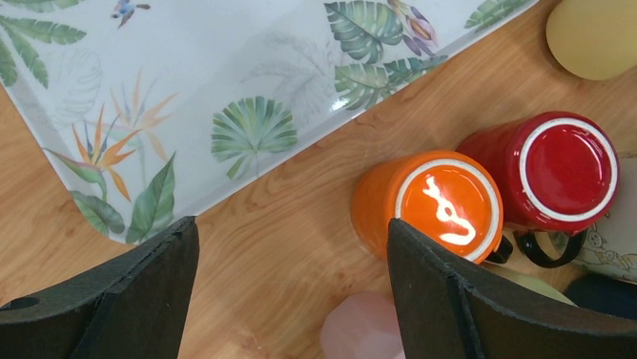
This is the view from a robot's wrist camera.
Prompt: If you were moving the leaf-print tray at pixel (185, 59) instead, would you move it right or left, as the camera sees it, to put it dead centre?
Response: right

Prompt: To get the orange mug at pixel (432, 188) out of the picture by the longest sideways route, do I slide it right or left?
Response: left

